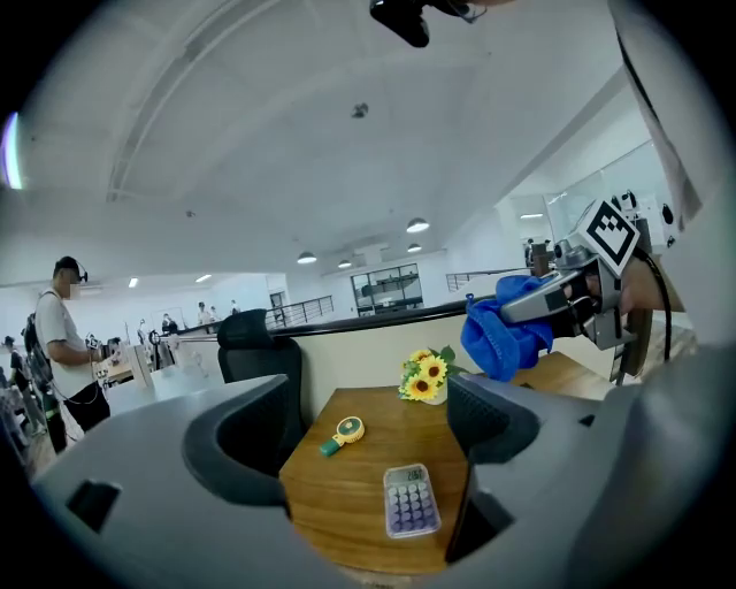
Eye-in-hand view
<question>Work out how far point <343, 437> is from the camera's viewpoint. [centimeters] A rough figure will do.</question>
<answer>40 centimeters</answer>
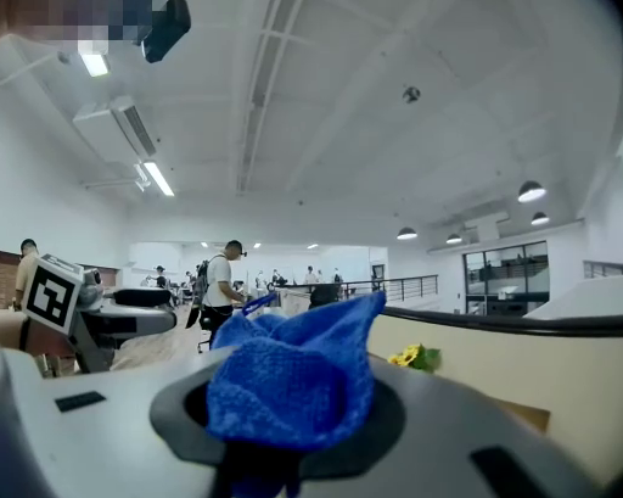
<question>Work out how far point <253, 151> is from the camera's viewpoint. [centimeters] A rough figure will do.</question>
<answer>286 centimeters</answer>
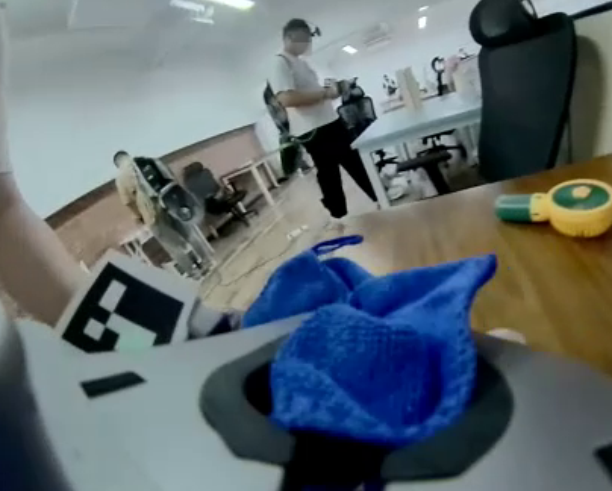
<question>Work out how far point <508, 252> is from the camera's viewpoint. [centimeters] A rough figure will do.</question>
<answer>19 centimeters</answer>
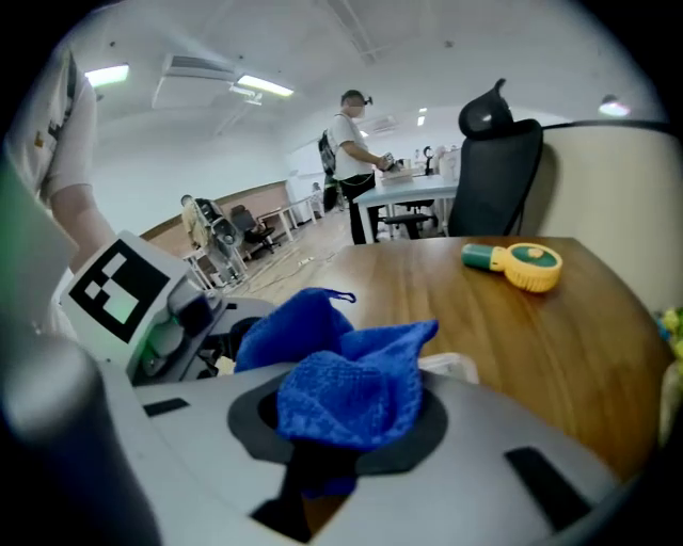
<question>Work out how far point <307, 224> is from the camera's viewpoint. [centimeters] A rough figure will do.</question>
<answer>447 centimeters</answer>
